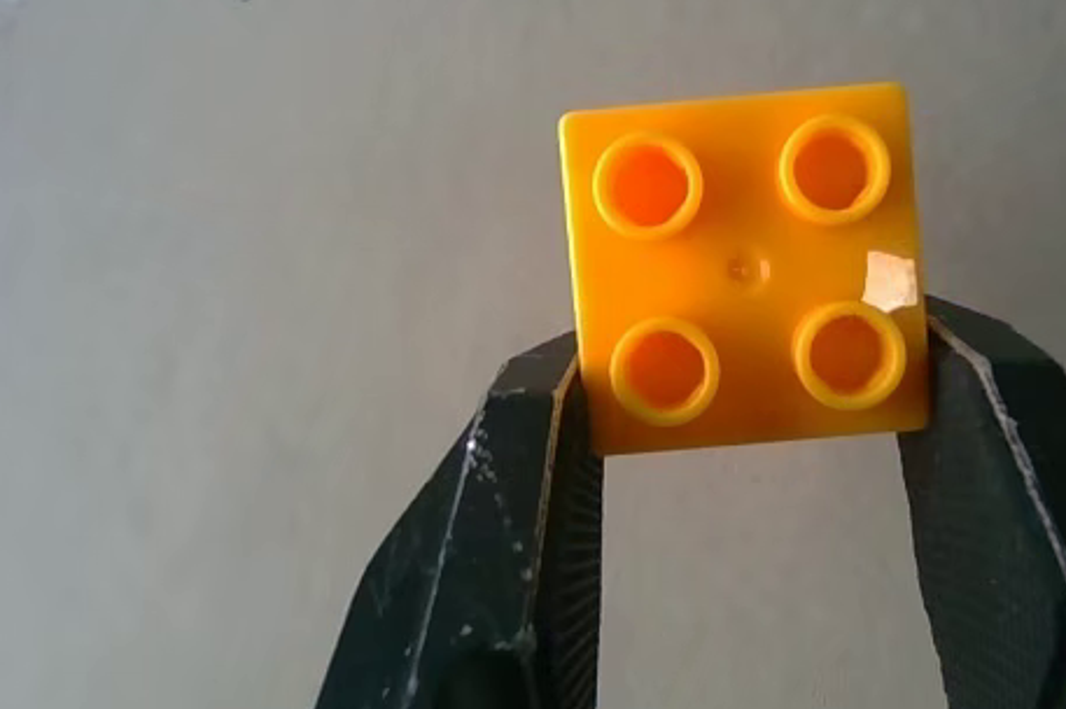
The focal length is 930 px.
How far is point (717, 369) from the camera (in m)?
0.085
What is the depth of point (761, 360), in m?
0.086
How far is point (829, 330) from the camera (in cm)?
8.6
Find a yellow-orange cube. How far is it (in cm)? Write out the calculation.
Pixel: (742, 227)
Opposite edges: (573, 282), (918, 255)
Span in the image = √((918 − 573)² + (282 − 255)²) = 346 px
Actual span ≈ 3.3 cm
Distance from the camera = focal length × actual span ÷ span in the image = 930 × 3.3 ÷ 346 = 8.9 cm
